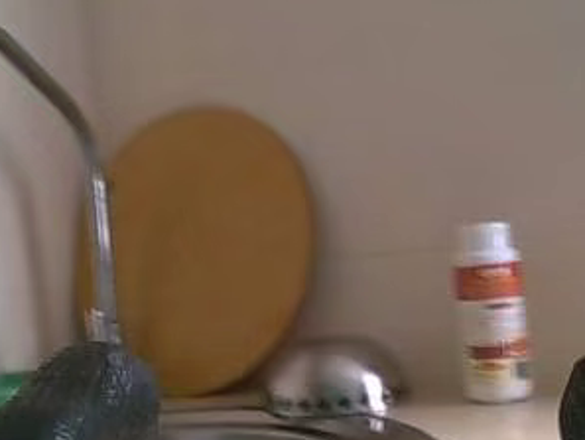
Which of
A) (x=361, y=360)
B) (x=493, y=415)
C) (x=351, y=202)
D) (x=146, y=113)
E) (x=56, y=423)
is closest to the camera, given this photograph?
(x=56, y=423)

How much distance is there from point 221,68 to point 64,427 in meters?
0.757

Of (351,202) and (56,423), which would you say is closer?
(56,423)

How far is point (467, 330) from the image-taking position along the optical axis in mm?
589

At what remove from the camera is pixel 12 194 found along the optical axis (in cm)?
79.4

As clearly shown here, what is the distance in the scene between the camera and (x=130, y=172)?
829 millimetres

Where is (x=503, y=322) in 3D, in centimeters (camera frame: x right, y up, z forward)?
(15.3, -7.5, 57.4)

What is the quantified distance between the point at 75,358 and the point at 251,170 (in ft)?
2.260

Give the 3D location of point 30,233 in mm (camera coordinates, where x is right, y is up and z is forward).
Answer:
(-260, -15, 803)

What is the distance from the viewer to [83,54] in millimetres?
894

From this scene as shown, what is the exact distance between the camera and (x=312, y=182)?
0.758m

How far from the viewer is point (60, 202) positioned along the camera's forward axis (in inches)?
33.05

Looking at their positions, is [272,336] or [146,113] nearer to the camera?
[272,336]

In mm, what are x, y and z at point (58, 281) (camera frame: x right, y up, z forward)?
(-239, -63, 821)

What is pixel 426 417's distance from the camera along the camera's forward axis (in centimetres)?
55.6

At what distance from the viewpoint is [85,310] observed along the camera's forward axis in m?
0.804

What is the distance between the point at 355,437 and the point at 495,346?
0.122 m

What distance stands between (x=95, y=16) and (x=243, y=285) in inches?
13.87

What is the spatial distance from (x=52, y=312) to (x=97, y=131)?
0.204 m

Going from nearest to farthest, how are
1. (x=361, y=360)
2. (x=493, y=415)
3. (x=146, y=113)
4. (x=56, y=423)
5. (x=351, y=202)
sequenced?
(x=56, y=423) < (x=493, y=415) < (x=361, y=360) < (x=351, y=202) < (x=146, y=113)

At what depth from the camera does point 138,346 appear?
0.777 metres
